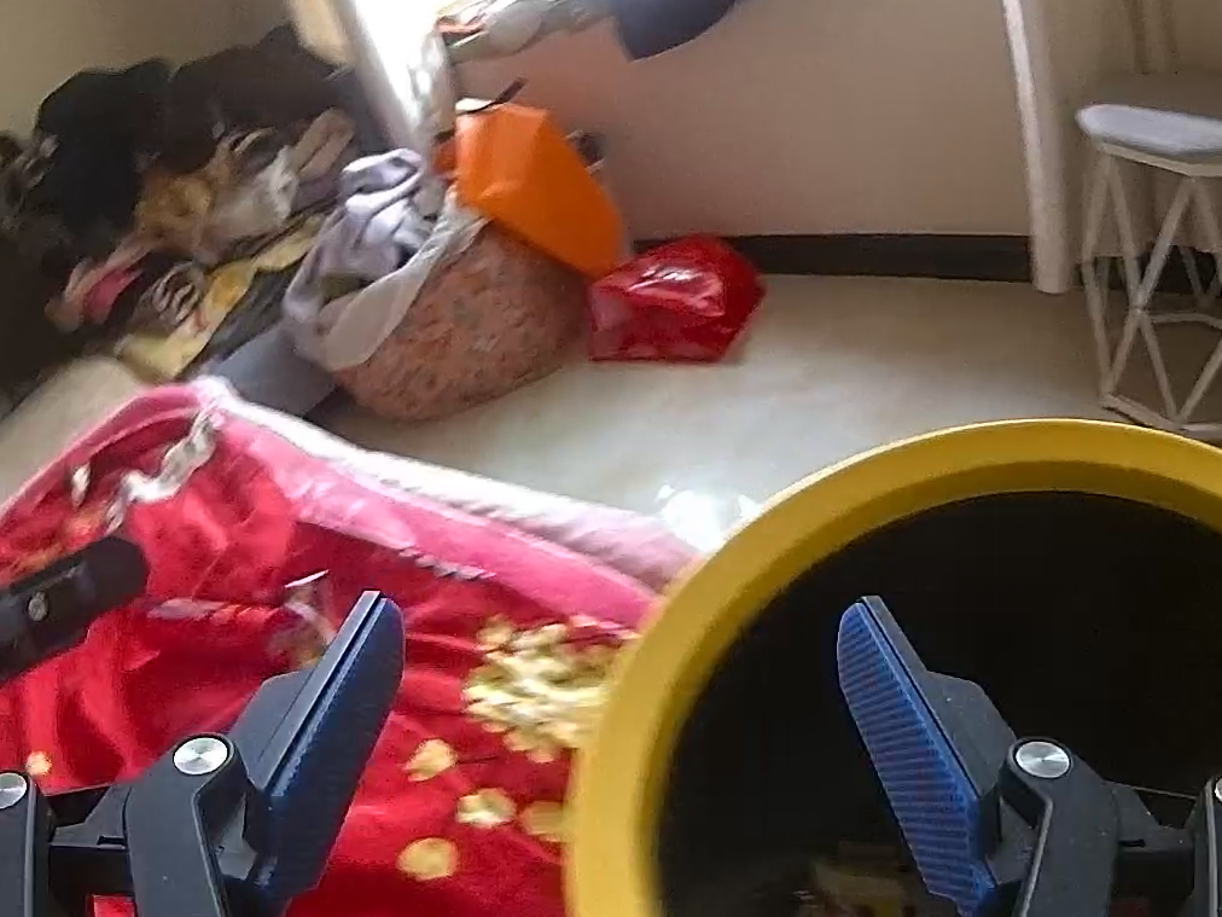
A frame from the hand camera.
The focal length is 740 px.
Please report the distance between the lens and the yellow bin. In metres, please.

Around 0.224 meters.

Please check if the red bag at [684, 300]'s width goes beyond 0.2 meters. Answer yes or no.

yes

